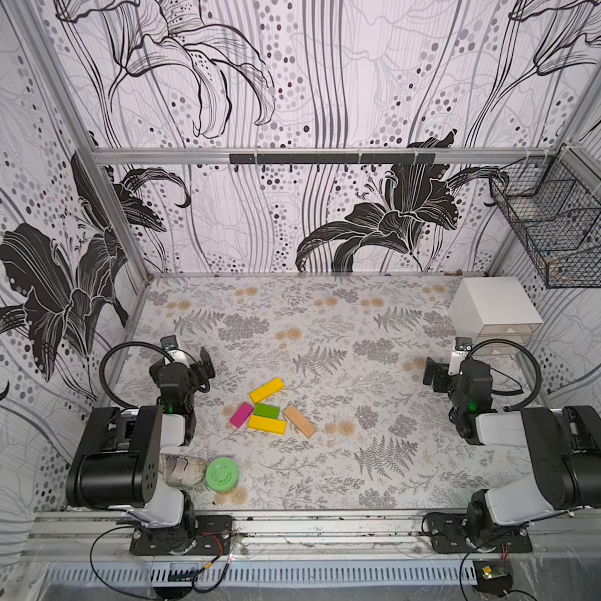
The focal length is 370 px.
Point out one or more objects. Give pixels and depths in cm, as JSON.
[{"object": "black wire basket", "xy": [569, 222], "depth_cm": 90.8}, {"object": "green round lid", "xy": [222, 474], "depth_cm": 79.1}]
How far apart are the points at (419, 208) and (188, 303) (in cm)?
77.2
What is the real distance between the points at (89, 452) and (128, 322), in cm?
77.9
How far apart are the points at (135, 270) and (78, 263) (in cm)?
29.8
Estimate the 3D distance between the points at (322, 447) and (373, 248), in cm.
65.0
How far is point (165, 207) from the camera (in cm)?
107.3
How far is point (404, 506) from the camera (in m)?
0.789
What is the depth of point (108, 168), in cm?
97.3
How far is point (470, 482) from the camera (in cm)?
82.0
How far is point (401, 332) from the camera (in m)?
1.089
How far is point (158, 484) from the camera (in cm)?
57.3
